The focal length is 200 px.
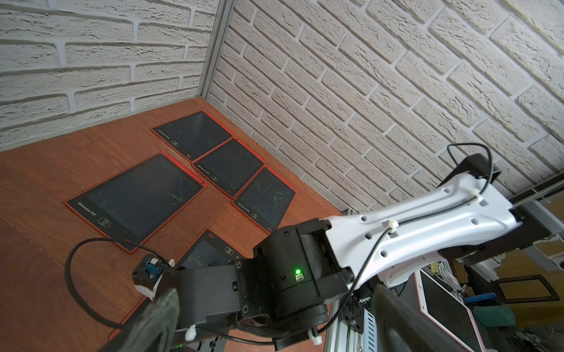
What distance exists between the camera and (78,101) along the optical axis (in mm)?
424

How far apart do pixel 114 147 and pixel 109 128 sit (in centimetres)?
6.0

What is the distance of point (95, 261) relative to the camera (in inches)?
12.58

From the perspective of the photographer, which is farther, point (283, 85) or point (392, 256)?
point (283, 85)

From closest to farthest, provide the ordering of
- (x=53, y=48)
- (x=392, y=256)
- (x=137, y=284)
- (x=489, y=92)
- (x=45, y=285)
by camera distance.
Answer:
1. (x=392, y=256)
2. (x=137, y=284)
3. (x=45, y=285)
4. (x=53, y=48)
5. (x=489, y=92)

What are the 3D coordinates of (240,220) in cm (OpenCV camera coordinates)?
(-9.4, 9.2, 49.9)

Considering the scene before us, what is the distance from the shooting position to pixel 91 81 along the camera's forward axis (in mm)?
422

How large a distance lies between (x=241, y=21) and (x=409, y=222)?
68.4cm

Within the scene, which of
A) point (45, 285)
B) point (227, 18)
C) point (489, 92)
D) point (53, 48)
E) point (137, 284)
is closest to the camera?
point (137, 284)

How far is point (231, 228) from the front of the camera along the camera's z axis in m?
0.473

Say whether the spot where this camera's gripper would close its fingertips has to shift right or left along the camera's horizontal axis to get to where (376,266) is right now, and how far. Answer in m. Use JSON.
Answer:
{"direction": "right", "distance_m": 0.090}

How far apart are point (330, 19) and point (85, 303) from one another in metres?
0.739

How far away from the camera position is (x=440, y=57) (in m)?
0.480

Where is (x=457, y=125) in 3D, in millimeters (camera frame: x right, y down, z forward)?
(481, -140, 528)

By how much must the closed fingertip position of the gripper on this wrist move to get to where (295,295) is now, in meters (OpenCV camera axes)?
(0.015, 0.040, 0.072)

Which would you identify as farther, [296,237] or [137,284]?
[137,284]

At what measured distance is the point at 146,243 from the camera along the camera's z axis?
1.213 feet

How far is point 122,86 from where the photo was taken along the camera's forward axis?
48.6 centimetres

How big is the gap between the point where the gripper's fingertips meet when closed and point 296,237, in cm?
10.1

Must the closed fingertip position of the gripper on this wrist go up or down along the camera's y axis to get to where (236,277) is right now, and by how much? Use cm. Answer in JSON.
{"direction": "down", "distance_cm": 3.5}

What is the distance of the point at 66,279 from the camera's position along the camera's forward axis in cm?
29.1

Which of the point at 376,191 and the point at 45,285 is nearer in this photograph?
the point at 45,285

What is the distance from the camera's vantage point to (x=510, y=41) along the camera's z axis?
42.9cm

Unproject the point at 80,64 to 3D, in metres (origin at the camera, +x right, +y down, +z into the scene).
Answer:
(-0.392, -0.218, 0.392)

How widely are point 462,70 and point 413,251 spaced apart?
530 millimetres

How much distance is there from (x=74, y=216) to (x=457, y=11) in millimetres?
858

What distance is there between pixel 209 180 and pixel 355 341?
50.5 cm
